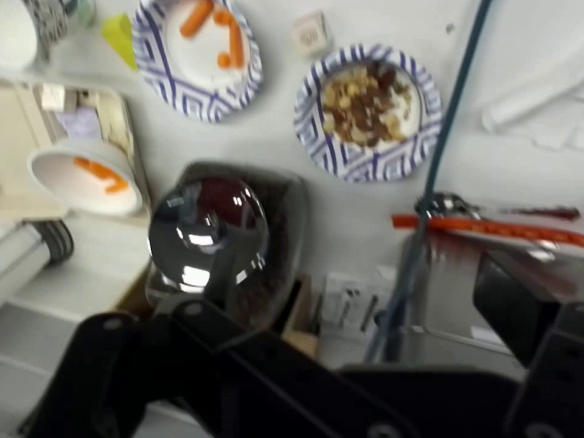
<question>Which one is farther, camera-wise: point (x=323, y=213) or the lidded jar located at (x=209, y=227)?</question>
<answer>point (x=323, y=213)</answer>
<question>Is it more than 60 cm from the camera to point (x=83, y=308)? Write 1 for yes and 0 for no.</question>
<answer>1</answer>
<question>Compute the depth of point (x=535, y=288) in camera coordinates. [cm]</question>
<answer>13.0 cm</answer>
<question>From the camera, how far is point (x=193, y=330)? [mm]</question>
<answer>105 mm</answer>
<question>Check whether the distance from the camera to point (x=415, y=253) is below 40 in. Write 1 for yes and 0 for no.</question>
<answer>1</answer>
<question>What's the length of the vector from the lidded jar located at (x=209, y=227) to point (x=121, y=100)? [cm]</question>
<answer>24.0 cm</answer>
